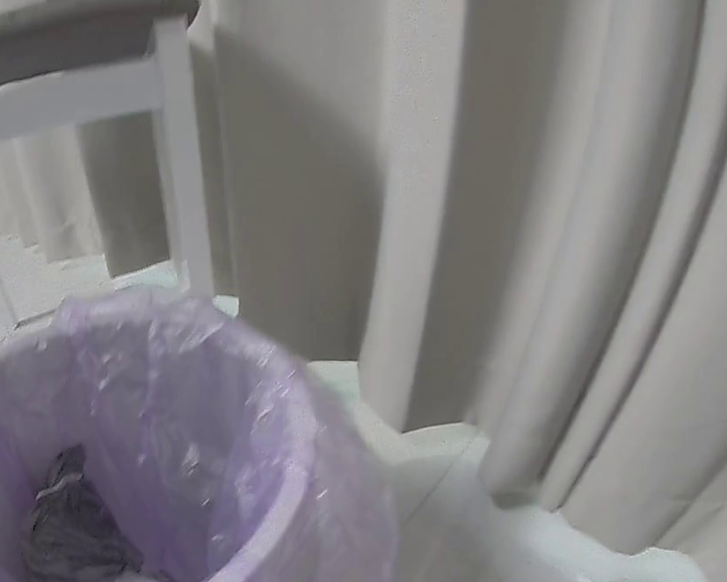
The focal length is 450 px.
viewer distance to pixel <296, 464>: 17.7 centimetres
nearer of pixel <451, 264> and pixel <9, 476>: Pixel <9, 476>
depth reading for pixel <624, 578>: 39.3 centimetres
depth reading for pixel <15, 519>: 21.5 centimetres
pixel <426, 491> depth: 46.7 centimetres
